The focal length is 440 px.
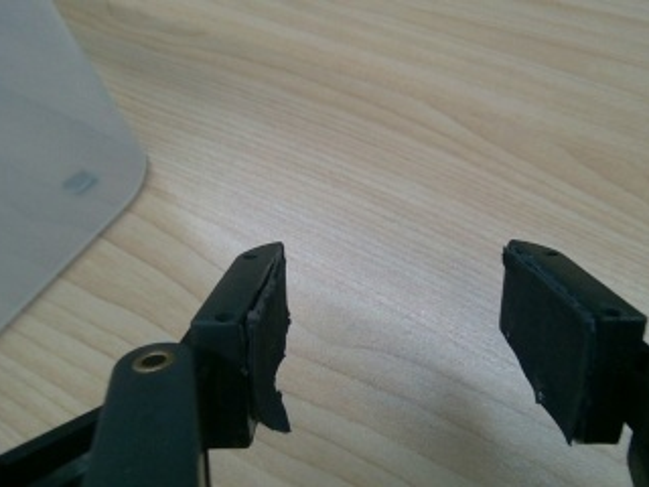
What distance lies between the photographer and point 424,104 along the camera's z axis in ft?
0.620

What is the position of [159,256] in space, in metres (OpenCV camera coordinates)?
(-0.059, 0.005, 0.163)

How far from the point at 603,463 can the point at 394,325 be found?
2.58 inches

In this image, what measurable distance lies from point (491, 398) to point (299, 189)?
100 mm

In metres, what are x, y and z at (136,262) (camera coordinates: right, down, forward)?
(-0.066, 0.007, 0.162)

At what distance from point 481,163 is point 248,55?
0.130 m

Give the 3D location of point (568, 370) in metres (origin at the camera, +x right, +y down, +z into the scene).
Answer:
(0.040, 0.021, 0.069)

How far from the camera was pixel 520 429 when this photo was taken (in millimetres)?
115

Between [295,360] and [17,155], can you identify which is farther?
[17,155]

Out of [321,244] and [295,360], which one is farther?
[321,244]

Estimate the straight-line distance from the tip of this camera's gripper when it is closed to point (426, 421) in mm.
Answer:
45

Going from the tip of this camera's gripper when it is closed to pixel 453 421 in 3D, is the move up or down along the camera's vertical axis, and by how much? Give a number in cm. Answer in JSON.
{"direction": "down", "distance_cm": 4.2}

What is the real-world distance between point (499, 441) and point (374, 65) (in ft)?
0.550

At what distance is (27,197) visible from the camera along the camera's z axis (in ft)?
0.531

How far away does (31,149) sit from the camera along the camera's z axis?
0.538 ft

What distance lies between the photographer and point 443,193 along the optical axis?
162 millimetres

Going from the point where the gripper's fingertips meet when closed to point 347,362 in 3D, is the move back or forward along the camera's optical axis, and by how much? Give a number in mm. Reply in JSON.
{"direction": "forward", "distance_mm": 21}

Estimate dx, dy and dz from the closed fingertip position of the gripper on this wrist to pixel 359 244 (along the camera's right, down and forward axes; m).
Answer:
(-0.005, -0.006, 0.043)

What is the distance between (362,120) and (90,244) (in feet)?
0.383

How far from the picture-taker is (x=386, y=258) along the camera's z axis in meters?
0.150

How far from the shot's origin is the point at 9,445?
0.435 feet

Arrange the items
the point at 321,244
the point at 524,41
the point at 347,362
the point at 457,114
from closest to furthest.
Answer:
1. the point at 347,362
2. the point at 321,244
3. the point at 457,114
4. the point at 524,41

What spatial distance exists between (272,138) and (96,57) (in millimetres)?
121

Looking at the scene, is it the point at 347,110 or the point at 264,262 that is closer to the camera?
the point at 264,262

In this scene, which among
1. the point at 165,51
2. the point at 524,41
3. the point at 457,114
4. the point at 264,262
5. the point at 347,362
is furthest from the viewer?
the point at 165,51

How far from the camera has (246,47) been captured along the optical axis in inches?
8.96

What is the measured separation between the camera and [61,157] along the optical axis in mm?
168
